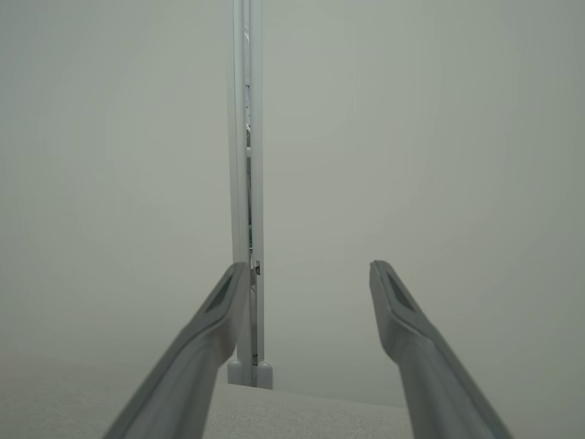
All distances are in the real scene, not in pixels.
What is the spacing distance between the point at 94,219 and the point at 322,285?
634 millimetres

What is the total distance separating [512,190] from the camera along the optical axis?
57.7 cm

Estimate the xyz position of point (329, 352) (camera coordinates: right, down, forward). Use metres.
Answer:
(0.088, 0.313, 0.682)

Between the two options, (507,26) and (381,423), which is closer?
(381,423)

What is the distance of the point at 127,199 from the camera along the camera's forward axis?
2.612 feet

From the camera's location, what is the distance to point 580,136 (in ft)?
1.771

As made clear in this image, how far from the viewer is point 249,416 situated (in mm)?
385

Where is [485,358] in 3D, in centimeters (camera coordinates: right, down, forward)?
(40.7, 29.3, 58.9)

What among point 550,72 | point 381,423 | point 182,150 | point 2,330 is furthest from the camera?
point 2,330

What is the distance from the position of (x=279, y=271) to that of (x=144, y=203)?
0.387 metres

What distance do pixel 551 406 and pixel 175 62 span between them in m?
1.124

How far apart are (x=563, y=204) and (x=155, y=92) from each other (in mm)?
921

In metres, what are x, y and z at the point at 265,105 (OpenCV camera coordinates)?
(-0.061, -0.256, 0.705)

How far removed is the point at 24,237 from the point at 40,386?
1.949ft

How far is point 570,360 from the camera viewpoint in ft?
1.788

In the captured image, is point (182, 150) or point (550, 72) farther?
point (182, 150)

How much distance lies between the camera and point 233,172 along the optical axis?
72.8 centimetres

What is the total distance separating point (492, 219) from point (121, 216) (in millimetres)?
874

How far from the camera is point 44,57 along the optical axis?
835 millimetres

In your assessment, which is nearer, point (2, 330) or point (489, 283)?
point (489, 283)

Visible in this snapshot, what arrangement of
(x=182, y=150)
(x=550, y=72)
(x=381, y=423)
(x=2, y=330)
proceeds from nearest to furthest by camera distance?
(x=381, y=423)
(x=550, y=72)
(x=182, y=150)
(x=2, y=330)

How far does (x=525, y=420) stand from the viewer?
1.856ft

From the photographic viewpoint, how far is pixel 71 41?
811mm
